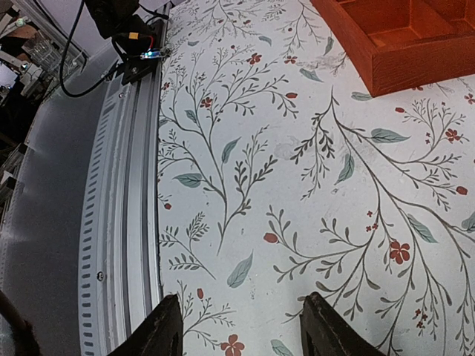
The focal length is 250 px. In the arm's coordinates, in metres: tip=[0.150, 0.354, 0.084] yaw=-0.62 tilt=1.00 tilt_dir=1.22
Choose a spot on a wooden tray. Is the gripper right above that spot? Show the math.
Wooden tray: at (403, 44)
Spot straight below the gripper: (284, 303)
Error right in the picture ≈ 0.127 m
Error up in the picture ≈ 0.157 m
Picture right, in the arm's axes = (cos(yaw), sin(yaw)) = (cos(-0.62), sin(-0.62)) = (0.814, -0.581)
Picture up, in the arm's axes = (-sin(yaw), cos(yaw)) = (0.581, 0.814)
Move = error right × picture right + error up × picture up = 0.127 × (0.814, -0.581) + 0.157 × (0.581, 0.814) = (0.195, 0.054) m
Target = tip + move = (0.150, 0.354) + (0.195, 0.054) = (0.345, 0.408) m
Distance to move = √(0.195² + 0.054²) = 0.202 m
Lined up (within 0.02 m)? 0.202 ≥ 0.02, so no
